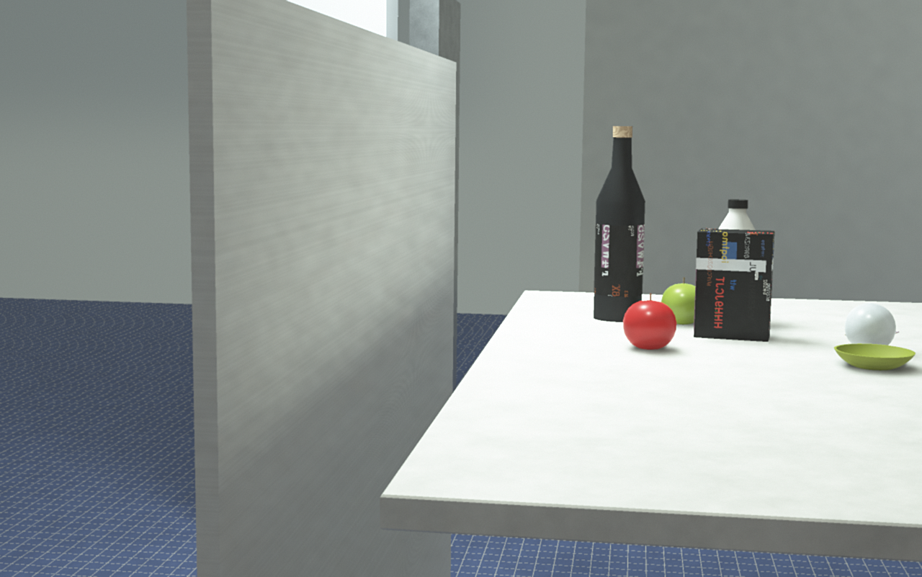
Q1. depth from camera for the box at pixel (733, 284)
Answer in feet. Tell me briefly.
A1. About 5.6 feet from the camera.

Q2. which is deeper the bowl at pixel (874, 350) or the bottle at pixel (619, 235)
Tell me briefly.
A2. My answer is the bottle.

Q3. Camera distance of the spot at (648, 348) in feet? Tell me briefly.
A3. The spot at (648, 348) sits about 5.3 feet away.

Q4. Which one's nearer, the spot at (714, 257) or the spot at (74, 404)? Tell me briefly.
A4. The spot at (714, 257) is closest.

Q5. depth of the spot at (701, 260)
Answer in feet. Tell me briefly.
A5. That's 5.6 feet.

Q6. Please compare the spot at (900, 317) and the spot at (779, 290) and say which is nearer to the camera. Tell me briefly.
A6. The spot at (900, 317) sits closer.

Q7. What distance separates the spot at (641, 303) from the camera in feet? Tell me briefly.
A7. Somewhere near 5.3 feet.

